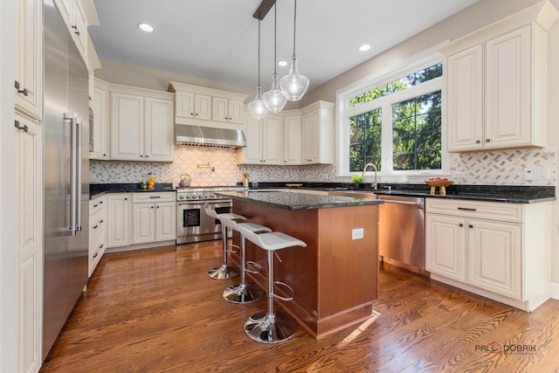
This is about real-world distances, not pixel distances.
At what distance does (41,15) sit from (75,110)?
0.73 m

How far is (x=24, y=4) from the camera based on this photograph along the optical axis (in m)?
1.15

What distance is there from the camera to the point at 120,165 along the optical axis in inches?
166

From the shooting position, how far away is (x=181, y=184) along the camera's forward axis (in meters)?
4.52

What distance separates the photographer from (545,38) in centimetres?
229

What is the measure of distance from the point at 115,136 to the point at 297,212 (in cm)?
345

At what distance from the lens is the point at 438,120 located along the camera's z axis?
3.31 meters

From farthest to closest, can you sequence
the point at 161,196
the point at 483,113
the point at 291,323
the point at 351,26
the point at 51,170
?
the point at 161,196, the point at 351,26, the point at 483,113, the point at 291,323, the point at 51,170

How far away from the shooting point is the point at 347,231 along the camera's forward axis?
1867mm

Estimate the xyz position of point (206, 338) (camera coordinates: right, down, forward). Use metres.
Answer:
(-0.50, 1.05, 1.75)

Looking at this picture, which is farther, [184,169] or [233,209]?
[184,169]

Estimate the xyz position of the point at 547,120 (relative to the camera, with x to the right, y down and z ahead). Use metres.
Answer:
(2.46, -0.60, 2.32)

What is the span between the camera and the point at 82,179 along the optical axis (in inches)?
80.7

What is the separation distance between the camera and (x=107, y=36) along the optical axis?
3.44 meters

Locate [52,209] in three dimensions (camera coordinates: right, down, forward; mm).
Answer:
(-1302, 131, 1450)

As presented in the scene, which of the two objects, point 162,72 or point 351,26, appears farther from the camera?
point 162,72

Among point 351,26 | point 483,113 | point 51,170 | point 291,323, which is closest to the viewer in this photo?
point 51,170

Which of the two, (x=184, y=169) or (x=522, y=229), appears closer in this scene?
(x=522, y=229)

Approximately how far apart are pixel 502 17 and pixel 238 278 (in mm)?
3920

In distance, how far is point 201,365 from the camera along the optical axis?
1.49m

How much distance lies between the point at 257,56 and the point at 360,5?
5.79 ft

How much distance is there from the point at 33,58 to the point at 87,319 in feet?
6.02

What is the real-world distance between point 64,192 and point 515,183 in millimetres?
3817
